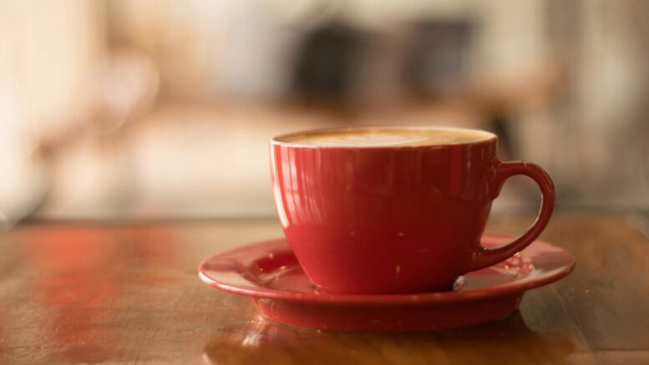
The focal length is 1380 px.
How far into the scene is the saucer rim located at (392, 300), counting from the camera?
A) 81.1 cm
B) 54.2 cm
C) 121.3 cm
B) 54.2 cm

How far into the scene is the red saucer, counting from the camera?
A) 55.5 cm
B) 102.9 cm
A) 55.5 cm

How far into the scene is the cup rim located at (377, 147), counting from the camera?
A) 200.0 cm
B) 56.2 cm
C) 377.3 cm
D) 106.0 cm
B) 56.2 cm

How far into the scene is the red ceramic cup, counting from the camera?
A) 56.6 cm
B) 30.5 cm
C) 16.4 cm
A) 56.6 cm

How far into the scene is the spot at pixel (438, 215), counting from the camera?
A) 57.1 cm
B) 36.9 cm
A) 57.1 cm

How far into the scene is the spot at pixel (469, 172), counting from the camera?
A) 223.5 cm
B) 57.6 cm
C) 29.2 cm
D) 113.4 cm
B) 57.6 cm

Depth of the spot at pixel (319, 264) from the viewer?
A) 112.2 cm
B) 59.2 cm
B) 59.2 cm

